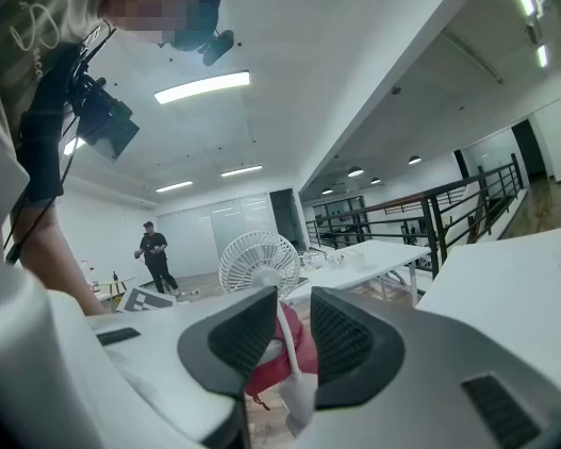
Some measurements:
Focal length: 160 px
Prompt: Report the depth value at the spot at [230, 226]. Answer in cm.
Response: approximately 519 cm

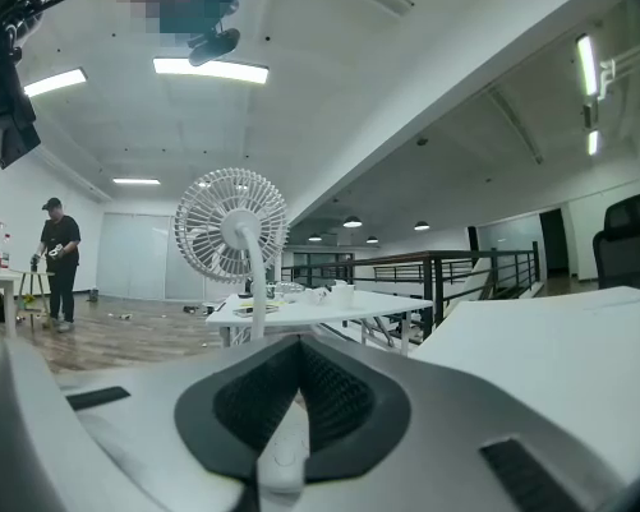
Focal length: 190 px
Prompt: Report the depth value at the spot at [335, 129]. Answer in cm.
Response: approximately 255 cm

